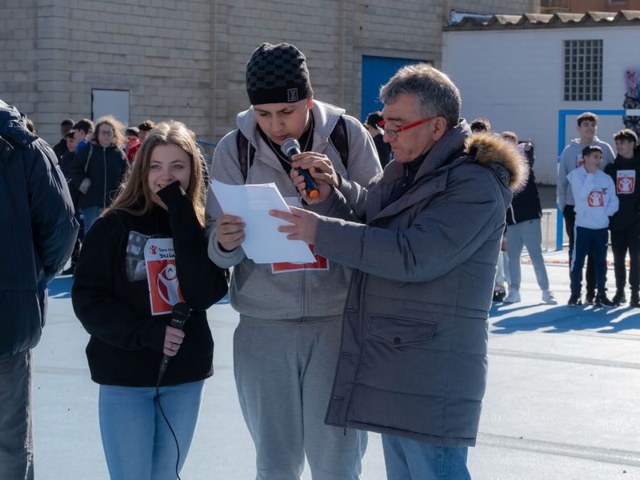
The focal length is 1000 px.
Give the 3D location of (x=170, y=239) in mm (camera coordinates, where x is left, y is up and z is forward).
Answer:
(542, 1, 3639)

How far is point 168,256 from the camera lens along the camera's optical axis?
3.62 meters

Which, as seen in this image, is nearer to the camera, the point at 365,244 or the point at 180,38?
the point at 365,244

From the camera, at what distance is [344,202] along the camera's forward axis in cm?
337

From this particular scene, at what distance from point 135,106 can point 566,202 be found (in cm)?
1518

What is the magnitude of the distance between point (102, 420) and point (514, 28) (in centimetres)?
2830

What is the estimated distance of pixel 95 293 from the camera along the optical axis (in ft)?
11.7

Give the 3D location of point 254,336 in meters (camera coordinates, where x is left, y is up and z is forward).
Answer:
(0.23, -0.34, 3.50)

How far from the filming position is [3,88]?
23437 millimetres

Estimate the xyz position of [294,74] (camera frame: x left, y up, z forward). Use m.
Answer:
(0.09, 0.56, 3.40)

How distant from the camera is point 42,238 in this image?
3.93 meters

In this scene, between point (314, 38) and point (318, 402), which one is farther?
point (314, 38)

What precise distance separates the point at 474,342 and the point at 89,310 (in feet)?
4.45

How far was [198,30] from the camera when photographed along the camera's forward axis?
2575 cm

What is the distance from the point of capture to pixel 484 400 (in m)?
6.54

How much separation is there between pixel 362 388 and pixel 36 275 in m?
1.43

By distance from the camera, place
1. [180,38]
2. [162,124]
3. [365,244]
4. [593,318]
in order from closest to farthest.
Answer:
1. [365,244]
2. [162,124]
3. [593,318]
4. [180,38]

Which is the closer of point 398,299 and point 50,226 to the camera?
point 398,299

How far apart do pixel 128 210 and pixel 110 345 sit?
1.60 ft

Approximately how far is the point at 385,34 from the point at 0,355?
2802 cm

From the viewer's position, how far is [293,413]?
3.49m

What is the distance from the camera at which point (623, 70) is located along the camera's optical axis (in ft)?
96.5

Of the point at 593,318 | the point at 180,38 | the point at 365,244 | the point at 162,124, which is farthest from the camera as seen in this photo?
the point at 180,38
